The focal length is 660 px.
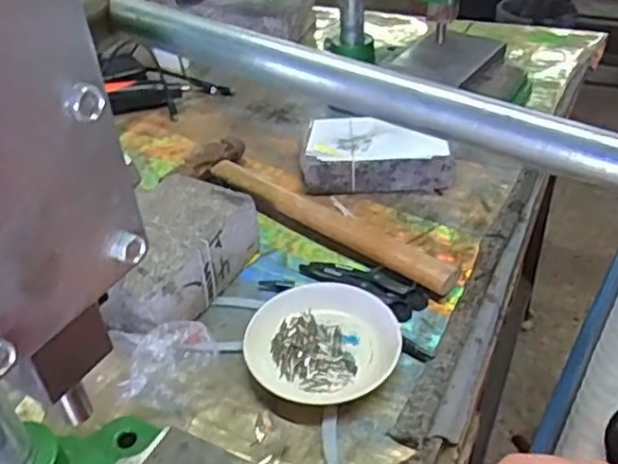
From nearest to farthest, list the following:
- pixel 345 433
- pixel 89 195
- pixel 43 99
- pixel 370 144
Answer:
pixel 43 99
pixel 89 195
pixel 345 433
pixel 370 144

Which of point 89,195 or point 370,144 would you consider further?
point 370,144

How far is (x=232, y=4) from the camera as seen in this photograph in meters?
0.953

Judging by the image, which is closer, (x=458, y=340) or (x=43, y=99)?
(x=43, y=99)

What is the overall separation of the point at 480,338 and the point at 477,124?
35.5 centimetres

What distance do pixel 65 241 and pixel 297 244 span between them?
41.3cm

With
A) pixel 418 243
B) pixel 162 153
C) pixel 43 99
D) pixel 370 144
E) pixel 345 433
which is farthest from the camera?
pixel 162 153

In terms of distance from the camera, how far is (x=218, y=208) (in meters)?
0.577

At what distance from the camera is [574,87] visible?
2.595ft

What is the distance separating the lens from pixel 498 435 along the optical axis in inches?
41.34

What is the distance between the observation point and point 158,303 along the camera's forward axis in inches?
19.82

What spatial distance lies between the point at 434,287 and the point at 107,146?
15.47 inches

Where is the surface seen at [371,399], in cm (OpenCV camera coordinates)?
(4.6, 12.2, 48.3)

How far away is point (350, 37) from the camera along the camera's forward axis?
82.8 cm

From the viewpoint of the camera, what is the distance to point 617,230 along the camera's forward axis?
1399 millimetres

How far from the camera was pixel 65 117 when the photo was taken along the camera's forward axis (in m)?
0.192

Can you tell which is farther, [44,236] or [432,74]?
[432,74]

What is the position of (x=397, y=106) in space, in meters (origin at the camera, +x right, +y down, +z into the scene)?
(0.028, -0.039, 0.206)

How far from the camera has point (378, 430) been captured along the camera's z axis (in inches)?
18.26

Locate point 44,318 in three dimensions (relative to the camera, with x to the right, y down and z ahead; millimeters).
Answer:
(-84, 27, 209)

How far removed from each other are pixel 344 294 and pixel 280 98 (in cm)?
35.8

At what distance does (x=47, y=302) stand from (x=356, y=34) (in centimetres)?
68.8

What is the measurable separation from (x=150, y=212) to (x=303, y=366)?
0.631 ft
